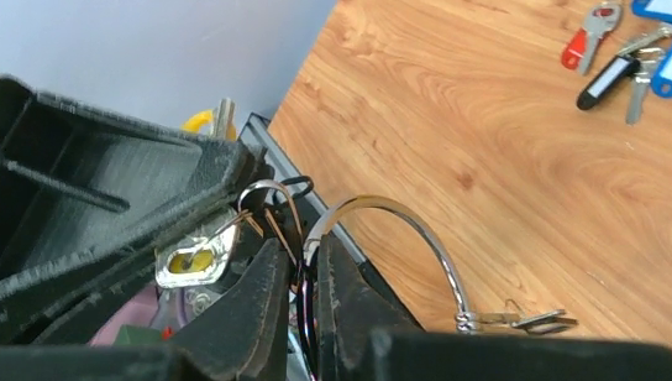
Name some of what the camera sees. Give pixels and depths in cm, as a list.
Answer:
- yellow-tagged key [198,257]: 12.8 cm

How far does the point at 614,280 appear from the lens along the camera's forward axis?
337 mm

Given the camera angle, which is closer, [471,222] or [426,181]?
[471,222]

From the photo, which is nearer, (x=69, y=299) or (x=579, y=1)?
(x=69, y=299)

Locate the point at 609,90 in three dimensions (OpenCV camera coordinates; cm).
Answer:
(18.4, -6.7, 36.7)

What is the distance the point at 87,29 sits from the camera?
0.624m

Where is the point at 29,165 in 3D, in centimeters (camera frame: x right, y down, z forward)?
(-9.2, -0.8, 15.2)

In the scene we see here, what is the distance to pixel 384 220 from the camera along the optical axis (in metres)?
0.506

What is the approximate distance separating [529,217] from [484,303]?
2.82 inches

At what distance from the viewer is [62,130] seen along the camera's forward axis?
158mm

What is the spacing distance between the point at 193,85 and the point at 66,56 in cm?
16.3

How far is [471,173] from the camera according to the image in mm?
444

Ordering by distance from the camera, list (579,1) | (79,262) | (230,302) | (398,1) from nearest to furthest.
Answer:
(230,302) → (79,262) → (579,1) → (398,1)

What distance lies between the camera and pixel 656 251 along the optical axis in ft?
1.062

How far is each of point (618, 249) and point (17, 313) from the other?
0.330 m

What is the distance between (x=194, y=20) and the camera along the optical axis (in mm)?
670

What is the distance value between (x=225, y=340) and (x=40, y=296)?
0.085 m

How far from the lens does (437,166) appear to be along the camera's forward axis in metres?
0.473
